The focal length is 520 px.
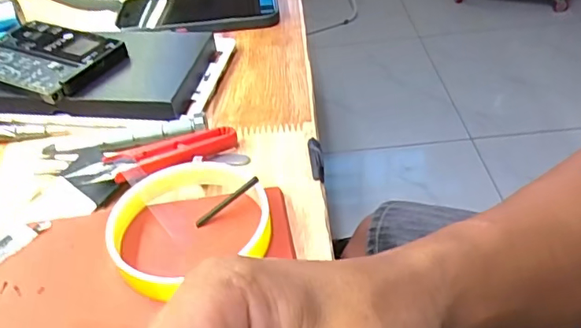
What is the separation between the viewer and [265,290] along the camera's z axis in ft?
0.500

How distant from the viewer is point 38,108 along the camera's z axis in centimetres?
36.1

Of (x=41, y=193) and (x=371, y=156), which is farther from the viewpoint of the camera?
(x=371, y=156)

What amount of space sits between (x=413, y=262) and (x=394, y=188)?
134.7 cm

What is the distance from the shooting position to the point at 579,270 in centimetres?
24.2

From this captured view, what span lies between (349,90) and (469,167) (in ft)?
1.361

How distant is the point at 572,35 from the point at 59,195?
5.536 feet

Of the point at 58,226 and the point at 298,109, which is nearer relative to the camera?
the point at 58,226

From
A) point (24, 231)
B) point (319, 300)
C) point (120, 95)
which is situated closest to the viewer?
point (319, 300)

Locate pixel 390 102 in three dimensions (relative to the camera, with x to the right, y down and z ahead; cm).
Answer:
(30.2, -18.7, 157.5)

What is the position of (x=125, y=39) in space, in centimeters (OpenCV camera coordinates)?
(-12.7, -9.6, 40.0)

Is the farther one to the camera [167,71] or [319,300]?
[167,71]

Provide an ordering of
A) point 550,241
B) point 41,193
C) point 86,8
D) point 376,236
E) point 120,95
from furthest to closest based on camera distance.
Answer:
point 376,236
point 86,8
point 120,95
point 41,193
point 550,241

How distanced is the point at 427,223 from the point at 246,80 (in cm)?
24.6

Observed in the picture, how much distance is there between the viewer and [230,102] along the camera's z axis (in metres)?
0.378

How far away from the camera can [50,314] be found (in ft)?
0.804

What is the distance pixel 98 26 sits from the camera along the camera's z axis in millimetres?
496

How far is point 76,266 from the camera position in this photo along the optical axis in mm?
266

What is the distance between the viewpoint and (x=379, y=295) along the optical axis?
163 mm

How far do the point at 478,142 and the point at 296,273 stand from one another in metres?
1.310

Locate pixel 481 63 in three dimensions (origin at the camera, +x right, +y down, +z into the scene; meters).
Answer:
(0.571, -0.300, 1.555)

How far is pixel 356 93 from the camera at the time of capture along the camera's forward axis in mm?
1528

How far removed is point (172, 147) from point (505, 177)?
1390 millimetres
